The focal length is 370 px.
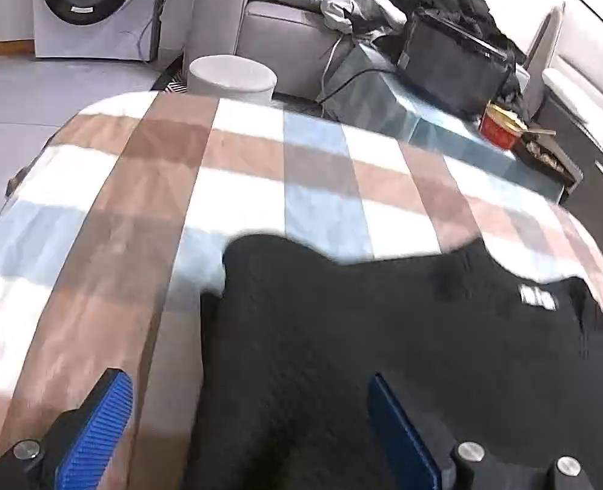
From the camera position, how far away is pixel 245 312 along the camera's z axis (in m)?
0.18

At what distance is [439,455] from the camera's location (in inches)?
2.84

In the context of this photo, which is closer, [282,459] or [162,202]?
[282,459]

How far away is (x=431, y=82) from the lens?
3.182ft

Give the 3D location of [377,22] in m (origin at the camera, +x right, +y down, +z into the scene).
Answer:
(0.350, -0.944, 1.372)

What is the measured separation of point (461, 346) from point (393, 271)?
0.235 ft

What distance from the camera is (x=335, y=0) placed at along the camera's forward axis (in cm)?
139.0

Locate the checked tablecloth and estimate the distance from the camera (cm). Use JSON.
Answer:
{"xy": [150, 234], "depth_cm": 23.7}

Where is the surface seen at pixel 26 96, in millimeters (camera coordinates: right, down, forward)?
(-1253, -751, 1322)

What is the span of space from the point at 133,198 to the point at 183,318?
0.360ft

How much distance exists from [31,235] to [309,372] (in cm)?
20.1

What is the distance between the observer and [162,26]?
1600 millimetres

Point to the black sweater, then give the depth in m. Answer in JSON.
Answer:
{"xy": [441, 380], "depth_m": 0.206}

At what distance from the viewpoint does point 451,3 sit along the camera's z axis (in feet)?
5.31

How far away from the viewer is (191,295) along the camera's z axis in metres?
0.21

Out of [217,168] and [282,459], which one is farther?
[217,168]

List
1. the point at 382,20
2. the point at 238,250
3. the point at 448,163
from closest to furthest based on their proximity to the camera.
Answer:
1. the point at 238,250
2. the point at 448,163
3. the point at 382,20

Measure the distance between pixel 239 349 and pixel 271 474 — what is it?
0.194 ft

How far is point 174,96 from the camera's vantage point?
0.38 meters
